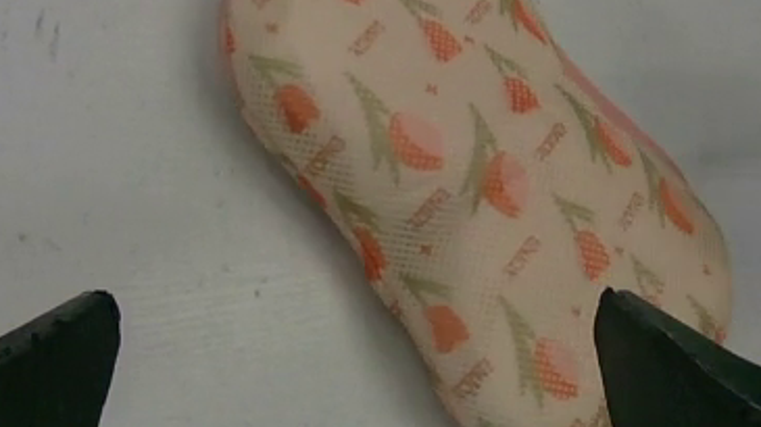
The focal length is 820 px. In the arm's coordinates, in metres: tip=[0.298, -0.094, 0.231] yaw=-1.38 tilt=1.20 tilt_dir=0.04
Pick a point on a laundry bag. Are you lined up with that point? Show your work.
Laundry bag: pixel (461, 157)
Going straight down, the gripper lands at: (187, 380)
Offset right in the picture ≈ 0.102 m
Offset up in the picture ≈ 0.094 m
Picture right, in the arm's axes = (cos(yaw), sin(yaw)) = (cos(-1.38), sin(-1.38)) = (0.190, -0.982)
Picture up, in the arm's axes = (-sin(yaw), cos(yaw)) = (0.982, 0.190)
Move = offset right × picture right + offset up × picture up = 0.102 × (0.190, -0.982) + 0.094 × (0.982, 0.190) = (0.112, -0.082) m
Goal = tip + move = (0.298, -0.094) + (0.112, -0.082) = (0.410, -0.176) m
Distance to move = √(0.112² + (-0.082)²) = 0.139 m
Lined up (within 0.02 m)? 0.139 ≥ 0.02, so no
